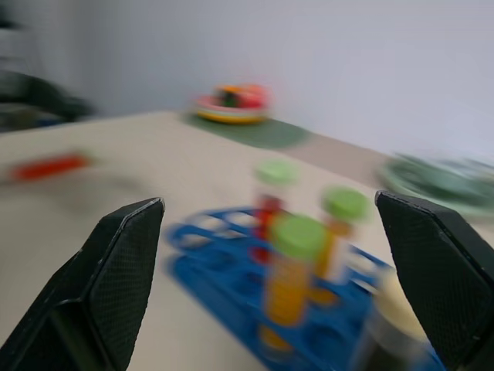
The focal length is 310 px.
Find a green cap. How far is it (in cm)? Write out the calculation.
Position in the image: (299, 236)
Endpoints: (271, 232), (324, 240)
Size in the image = √((324 - 271)² + (240 - 232)²) = 54 px
Physical size ≈ 3.3 cm
Distance = focal length × physical size / size in the image = 310 × 3.3 / 54 = 18.9 cm
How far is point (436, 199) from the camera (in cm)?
48.1
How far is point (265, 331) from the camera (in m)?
0.229
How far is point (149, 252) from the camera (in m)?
0.086
